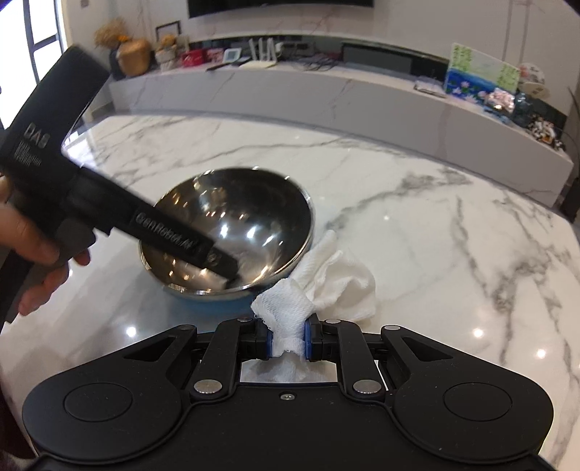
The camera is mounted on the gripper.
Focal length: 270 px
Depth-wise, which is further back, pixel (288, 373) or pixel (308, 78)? pixel (308, 78)
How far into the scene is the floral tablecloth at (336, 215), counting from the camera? I don't see the floral tablecloth anywhere in the frame.
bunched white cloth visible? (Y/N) Y
